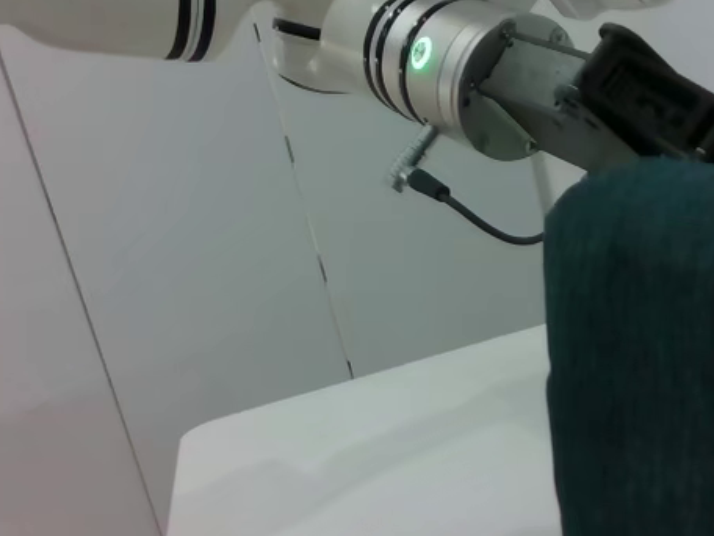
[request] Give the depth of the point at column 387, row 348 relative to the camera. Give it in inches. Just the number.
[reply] 62.1
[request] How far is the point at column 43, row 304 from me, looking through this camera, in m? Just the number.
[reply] 1.529
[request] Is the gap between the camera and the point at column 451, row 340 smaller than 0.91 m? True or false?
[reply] false
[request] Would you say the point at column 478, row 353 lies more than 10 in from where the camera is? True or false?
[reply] true
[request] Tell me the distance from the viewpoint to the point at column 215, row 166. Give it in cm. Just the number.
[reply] 151.8
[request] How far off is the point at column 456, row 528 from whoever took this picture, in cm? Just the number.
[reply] 52.0
